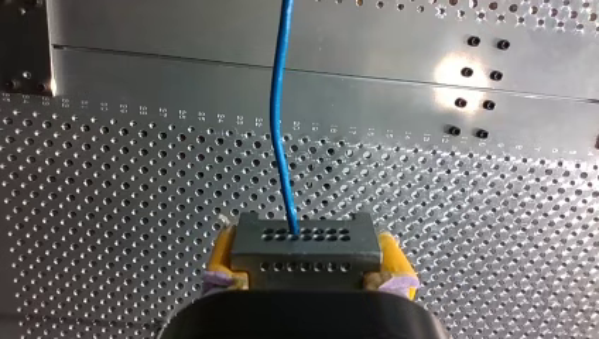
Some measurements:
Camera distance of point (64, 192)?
about 0.470 m
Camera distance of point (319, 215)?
about 0.480 m
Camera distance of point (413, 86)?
about 0.437 m
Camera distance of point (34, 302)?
about 0.511 m
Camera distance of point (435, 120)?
about 0.448 m
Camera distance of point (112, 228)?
about 0.482 m
